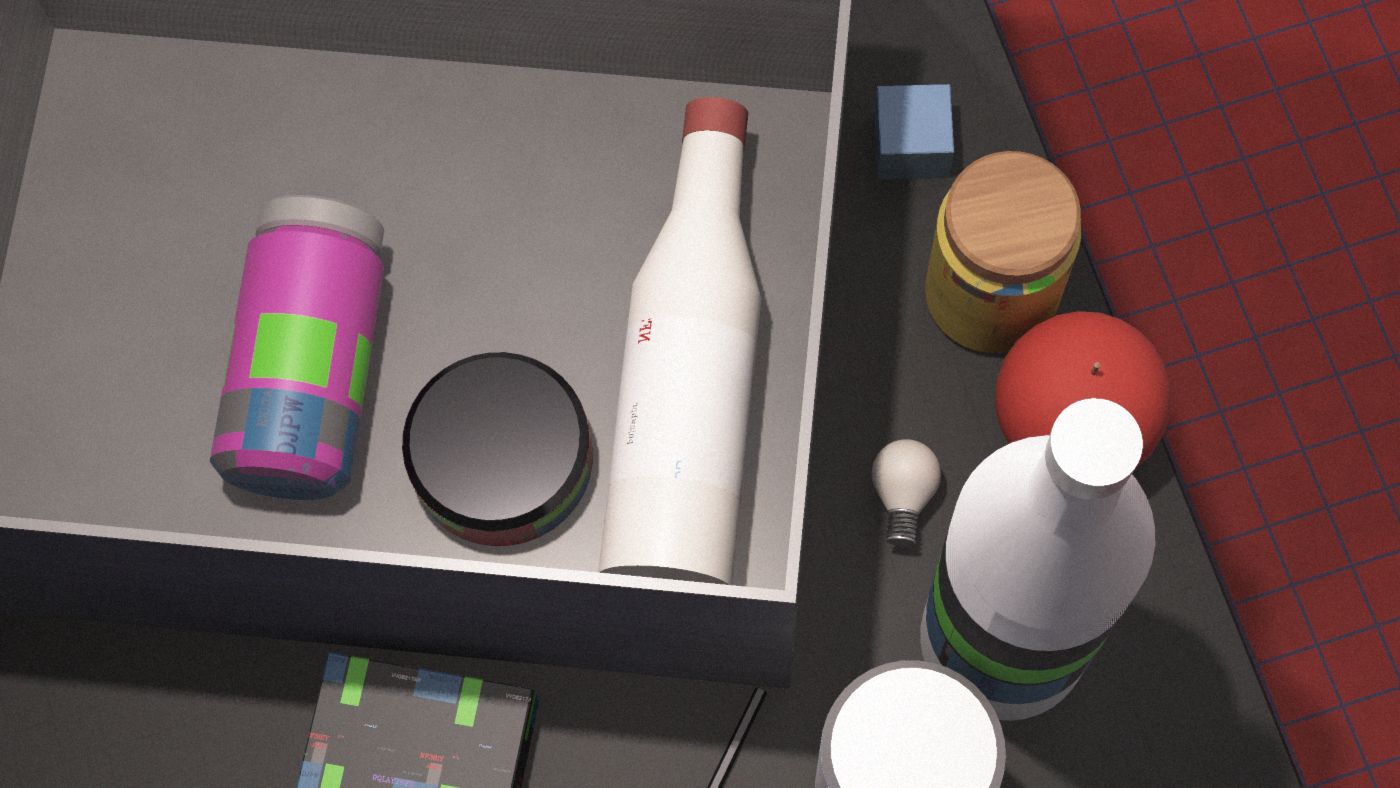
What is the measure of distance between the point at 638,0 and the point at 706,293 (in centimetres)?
14.2

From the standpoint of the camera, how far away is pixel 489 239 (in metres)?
1.106

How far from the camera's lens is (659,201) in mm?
1110

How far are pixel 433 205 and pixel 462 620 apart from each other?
0.237 meters

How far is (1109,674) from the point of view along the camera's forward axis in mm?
1035

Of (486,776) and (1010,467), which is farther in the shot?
(486,776)

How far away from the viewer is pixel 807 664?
1.040 meters

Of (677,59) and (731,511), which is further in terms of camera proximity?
(677,59)

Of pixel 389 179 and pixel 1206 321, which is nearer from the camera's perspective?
pixel 389 179

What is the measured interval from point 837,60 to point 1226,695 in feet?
1.107

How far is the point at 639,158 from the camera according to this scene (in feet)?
3.665

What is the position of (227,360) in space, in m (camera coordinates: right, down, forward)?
(-0.215, -0.015, 1.044)

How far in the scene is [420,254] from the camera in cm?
110.4

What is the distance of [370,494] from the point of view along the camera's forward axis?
106.7 cm

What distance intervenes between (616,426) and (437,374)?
8.8 cm

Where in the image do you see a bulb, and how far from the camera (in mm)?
[905,486], 1035 mm

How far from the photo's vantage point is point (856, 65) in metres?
1.133

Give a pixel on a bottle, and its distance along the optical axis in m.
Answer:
(688, 372), 1.018 m

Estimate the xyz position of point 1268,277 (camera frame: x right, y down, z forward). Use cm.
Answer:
(45.6, -9.3, 184.0)
